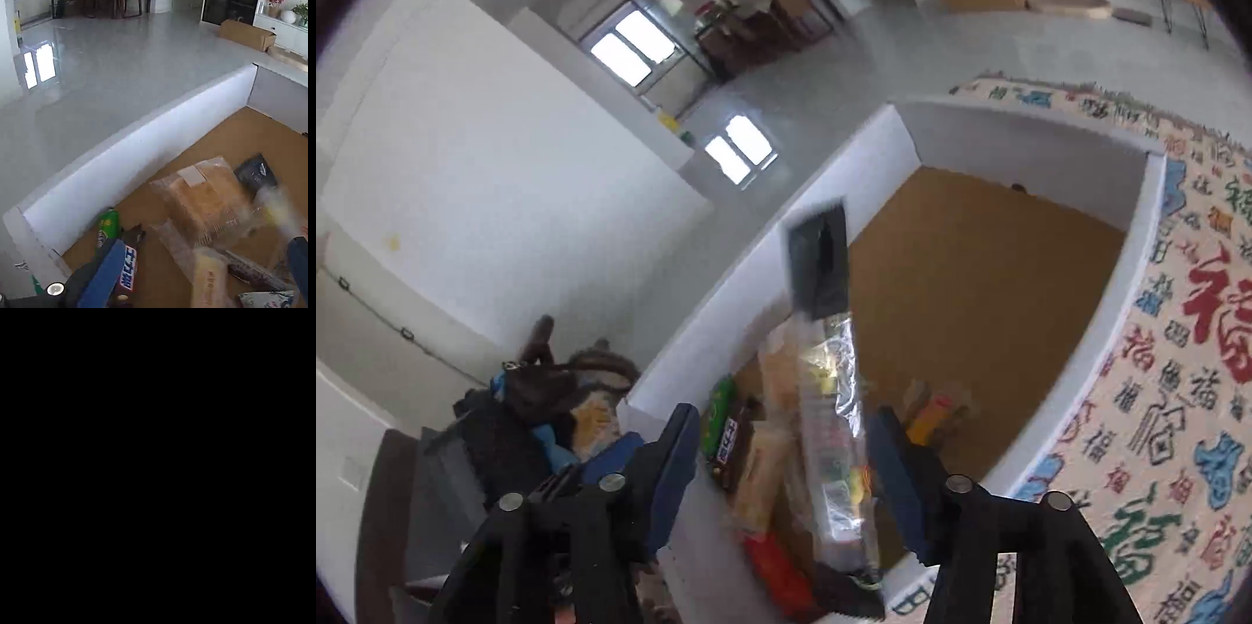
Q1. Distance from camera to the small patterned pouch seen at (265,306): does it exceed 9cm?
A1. Yes.

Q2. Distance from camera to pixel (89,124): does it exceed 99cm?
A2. Yes.

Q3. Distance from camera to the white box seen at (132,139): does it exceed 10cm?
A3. Yes.

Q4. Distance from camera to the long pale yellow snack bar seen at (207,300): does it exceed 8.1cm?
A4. Yes.

